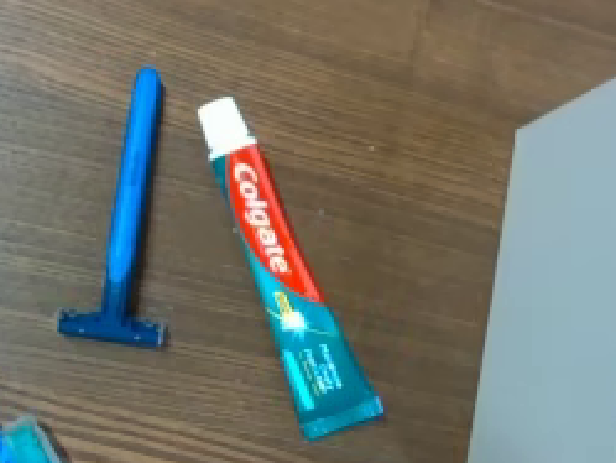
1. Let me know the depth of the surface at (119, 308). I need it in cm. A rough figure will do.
31 centimeters
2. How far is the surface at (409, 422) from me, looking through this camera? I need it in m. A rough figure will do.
0.35 meters
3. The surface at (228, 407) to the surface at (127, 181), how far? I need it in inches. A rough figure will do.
4 inches
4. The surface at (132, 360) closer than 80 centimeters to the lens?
Yes
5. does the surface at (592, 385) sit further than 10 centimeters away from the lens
Yes
